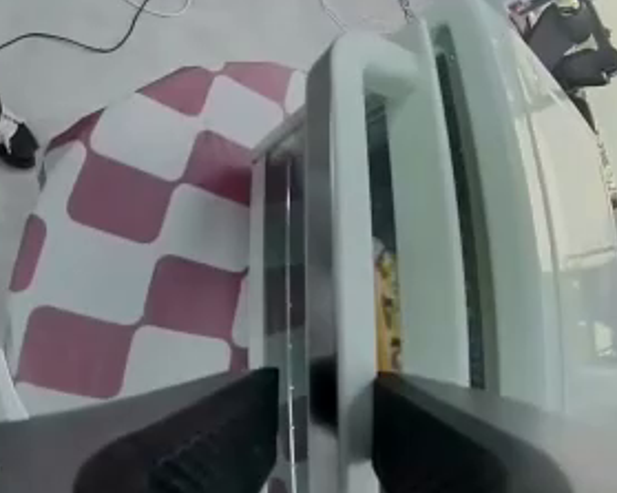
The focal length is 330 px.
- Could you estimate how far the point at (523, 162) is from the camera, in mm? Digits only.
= 114
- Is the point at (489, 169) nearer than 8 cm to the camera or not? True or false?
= False
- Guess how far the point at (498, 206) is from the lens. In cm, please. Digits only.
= 12
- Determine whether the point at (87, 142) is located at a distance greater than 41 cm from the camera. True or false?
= False
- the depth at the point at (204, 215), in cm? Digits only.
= 31
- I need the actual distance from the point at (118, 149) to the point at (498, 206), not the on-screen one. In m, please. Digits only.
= 0.31
